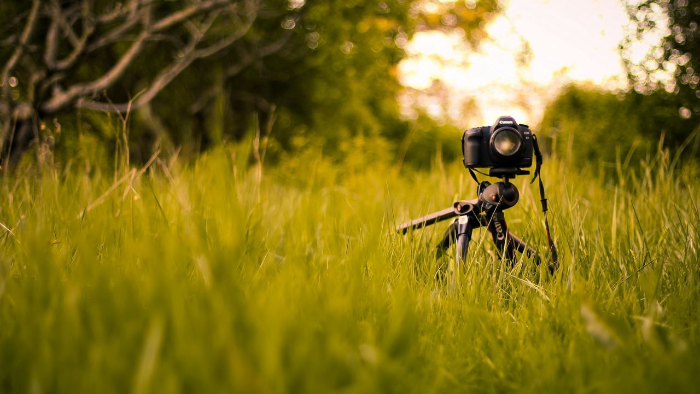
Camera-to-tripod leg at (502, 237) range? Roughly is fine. Maybe 1128 mm.
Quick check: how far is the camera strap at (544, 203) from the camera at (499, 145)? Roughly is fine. roughly 153 mm
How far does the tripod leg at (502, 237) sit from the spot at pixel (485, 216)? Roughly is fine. 57 mm or so.
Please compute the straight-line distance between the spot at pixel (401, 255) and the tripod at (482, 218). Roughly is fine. Looks like 228 mm.
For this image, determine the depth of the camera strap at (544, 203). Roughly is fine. Maybe 1053 mm.
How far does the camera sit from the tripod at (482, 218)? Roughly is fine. 1147 mm, roughly.
